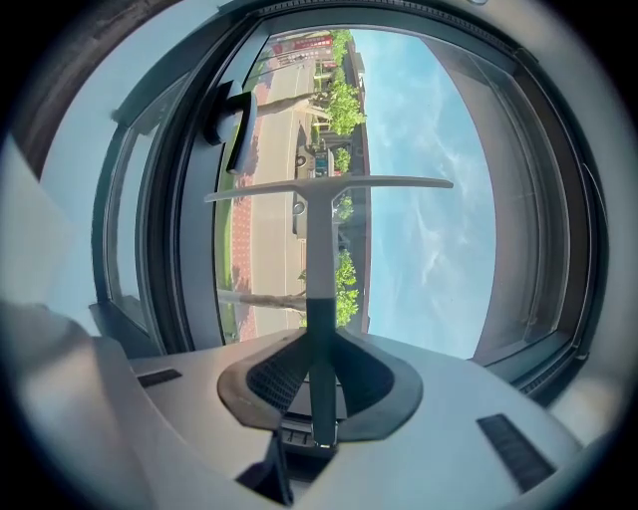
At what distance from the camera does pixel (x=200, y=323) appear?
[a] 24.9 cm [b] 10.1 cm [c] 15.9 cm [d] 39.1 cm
[c] 15.9 cm

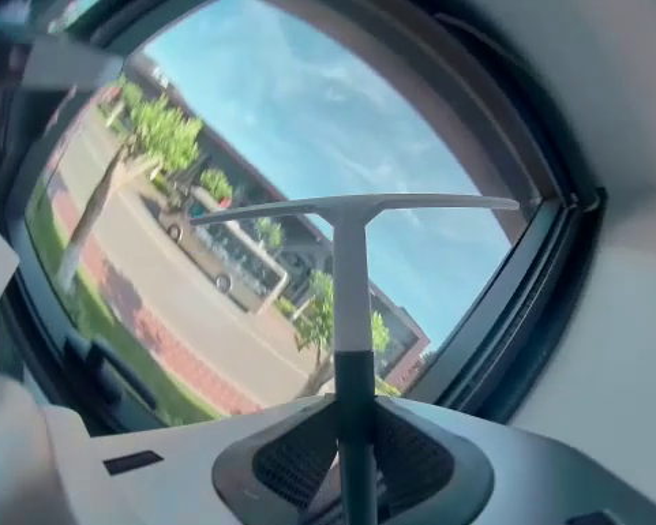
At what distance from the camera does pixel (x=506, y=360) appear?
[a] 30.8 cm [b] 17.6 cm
[b] 17.6 cm

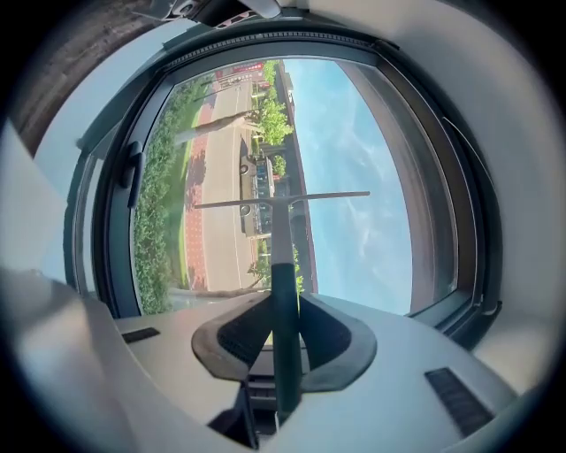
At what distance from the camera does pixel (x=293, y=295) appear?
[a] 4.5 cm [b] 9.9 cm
[b] 9.9 cm

